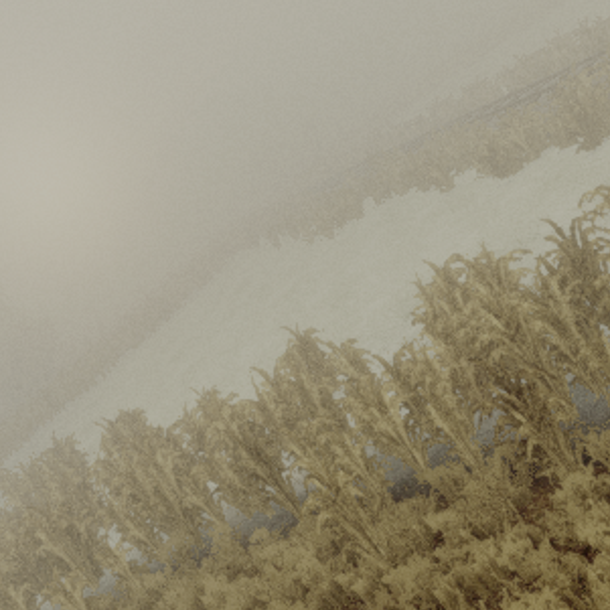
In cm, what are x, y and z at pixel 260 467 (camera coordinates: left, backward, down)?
(76, -1005, 256)

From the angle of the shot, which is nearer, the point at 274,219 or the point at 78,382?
the point at 78,382

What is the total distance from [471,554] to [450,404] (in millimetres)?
1866

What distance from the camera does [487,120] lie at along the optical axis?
88.2ft

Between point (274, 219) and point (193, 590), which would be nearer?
point (193, 590)

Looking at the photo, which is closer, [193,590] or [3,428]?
[193,590]

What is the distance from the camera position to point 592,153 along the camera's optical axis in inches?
708

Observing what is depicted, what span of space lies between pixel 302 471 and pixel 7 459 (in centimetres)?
2898

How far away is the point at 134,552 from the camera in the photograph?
1308 centimetres

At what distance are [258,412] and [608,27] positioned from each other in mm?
22862

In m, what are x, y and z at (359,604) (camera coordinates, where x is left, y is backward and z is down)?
(-0.60, -7.63, 3.55)

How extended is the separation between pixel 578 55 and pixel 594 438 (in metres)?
24.8

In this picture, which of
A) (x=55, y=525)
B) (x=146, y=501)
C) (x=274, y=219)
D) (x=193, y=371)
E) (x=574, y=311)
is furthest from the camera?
(x=274, y=219)

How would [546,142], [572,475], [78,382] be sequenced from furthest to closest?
[78,382] > [546,142] > [572,475]

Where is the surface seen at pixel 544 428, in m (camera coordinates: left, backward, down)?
(-2.43, -7.12, 1.31)

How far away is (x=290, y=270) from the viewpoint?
3175 centimetres

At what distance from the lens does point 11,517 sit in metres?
16.3
